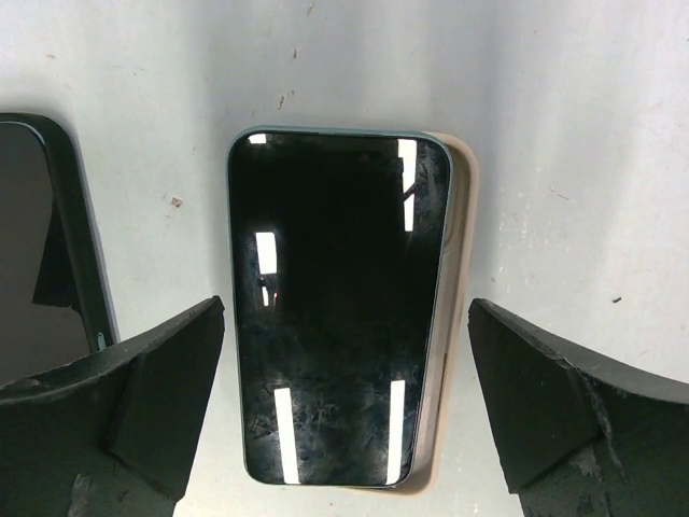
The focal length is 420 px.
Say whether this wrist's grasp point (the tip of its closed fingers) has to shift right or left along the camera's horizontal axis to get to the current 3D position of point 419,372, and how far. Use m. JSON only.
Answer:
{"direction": "right", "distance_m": 0.028}

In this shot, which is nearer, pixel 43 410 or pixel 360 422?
pixel 43 410

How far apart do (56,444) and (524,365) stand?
97mm

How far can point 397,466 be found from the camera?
17.4 cm

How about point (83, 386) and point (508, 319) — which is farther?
point (508, 319)

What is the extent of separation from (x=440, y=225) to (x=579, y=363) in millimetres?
65

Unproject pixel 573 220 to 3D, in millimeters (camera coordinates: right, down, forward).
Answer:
(80, -15, 150)

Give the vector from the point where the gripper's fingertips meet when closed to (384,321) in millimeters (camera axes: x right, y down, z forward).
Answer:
(14, 5, 4)

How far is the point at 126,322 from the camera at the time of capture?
184 millimetres

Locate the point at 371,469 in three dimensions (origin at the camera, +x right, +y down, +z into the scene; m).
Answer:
(0.009, 0.086, 0.175)

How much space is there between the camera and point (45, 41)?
0.15m

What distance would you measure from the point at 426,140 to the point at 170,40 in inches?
3.81

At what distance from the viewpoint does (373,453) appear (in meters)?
0.17

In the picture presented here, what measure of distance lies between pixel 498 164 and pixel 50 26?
0.551ft

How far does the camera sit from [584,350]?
9.7cm

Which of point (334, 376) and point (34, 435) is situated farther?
point (334, 376)

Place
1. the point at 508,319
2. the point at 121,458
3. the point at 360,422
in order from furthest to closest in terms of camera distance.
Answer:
1. the point at 360,422
2. the point at 508,319
3. the point at 121,458

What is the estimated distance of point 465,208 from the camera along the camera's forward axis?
0.15m

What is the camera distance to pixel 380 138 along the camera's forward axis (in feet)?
0.44

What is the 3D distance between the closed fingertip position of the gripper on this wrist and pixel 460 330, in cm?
5.0

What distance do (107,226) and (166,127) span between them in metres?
0.05

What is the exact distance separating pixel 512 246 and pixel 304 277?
0.254ft

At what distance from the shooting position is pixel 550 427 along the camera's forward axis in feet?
0.29

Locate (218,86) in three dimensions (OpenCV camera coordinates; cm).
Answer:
(-4.7, -6.3, 15.0)

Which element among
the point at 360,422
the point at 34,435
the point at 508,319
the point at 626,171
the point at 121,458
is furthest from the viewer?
the point at 360,422

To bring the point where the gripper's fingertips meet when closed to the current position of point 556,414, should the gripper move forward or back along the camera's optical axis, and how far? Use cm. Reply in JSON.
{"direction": "back", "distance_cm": 6.2}

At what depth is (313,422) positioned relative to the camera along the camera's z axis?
168 millimetres
